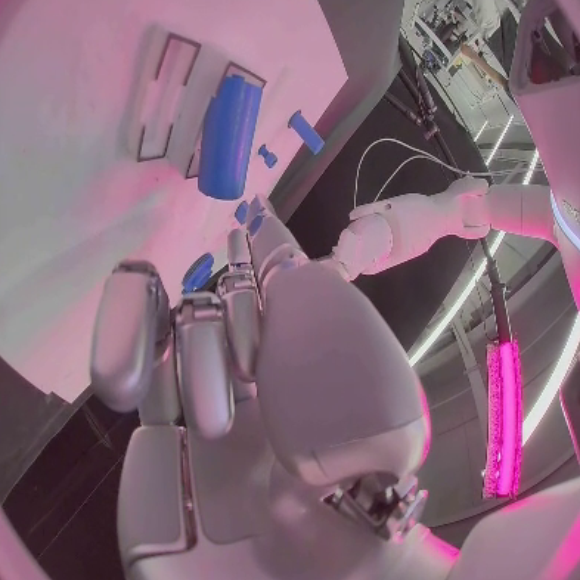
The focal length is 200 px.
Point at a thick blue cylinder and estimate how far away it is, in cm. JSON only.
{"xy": [230, 117], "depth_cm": 9.5}
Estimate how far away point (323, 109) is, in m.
0.26
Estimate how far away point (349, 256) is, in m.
0.34
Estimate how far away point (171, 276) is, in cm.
23.6
